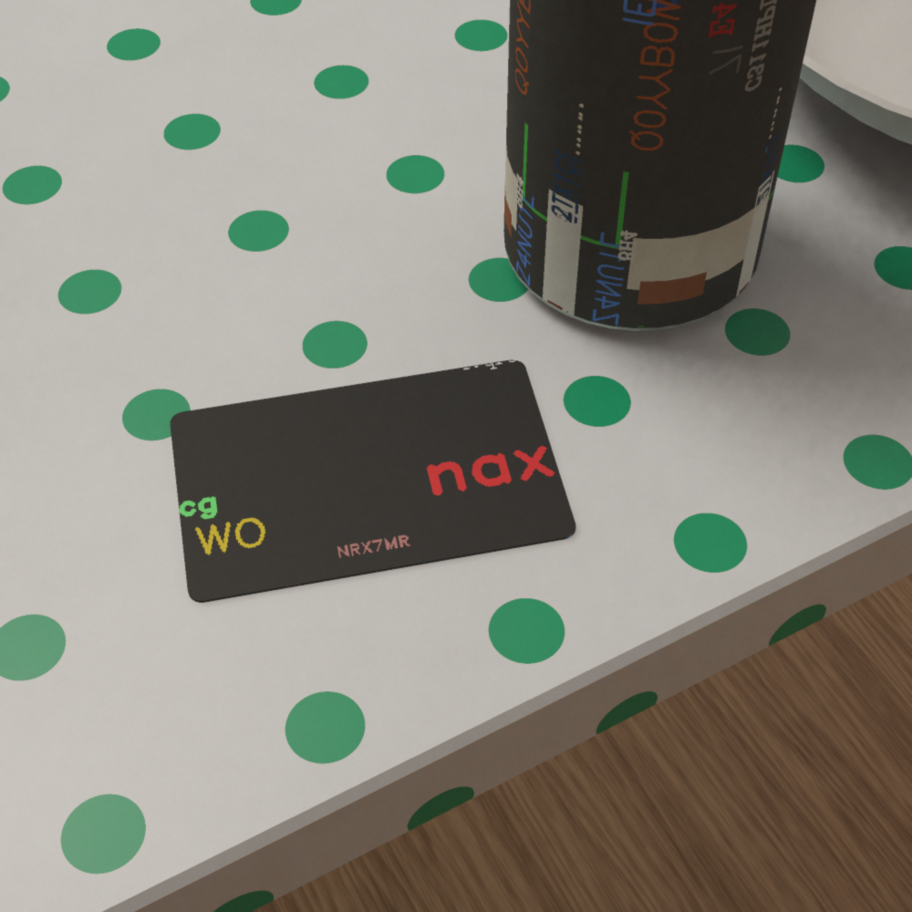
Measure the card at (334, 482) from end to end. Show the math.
True size ≈ 8.6 cm
Opposite edges: (179, 509), (550, 445)
Size in pixels = √((550 - 179)² + (509 - 445)²) = 376 px
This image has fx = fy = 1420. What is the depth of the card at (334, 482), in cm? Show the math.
Depth = focal length × true size / size in pixels = 1420 × 8.6 / 376 = 32.5 cm
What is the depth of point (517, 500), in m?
0.319
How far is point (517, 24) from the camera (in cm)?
30.5
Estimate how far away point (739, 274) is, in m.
0.345
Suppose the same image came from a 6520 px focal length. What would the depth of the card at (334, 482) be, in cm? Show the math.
Depth = focal length × true size / size in pixels = 6520 × 8.6 / 376 = 149.1 cm
